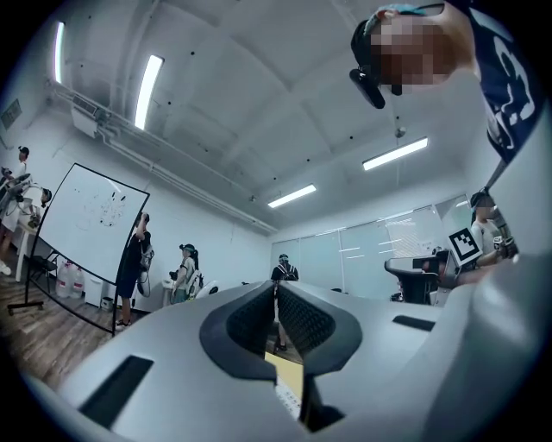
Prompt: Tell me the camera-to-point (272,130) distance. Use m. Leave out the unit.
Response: 2.43

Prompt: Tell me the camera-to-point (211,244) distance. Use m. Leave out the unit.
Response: 3.14

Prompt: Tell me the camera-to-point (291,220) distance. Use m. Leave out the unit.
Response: 4.29

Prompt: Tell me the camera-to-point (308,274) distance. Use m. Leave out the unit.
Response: 3.13

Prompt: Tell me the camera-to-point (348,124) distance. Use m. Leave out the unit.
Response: 2.11

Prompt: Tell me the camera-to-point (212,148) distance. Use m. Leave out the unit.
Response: 2.83

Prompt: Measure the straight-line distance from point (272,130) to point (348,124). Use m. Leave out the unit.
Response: 1.57

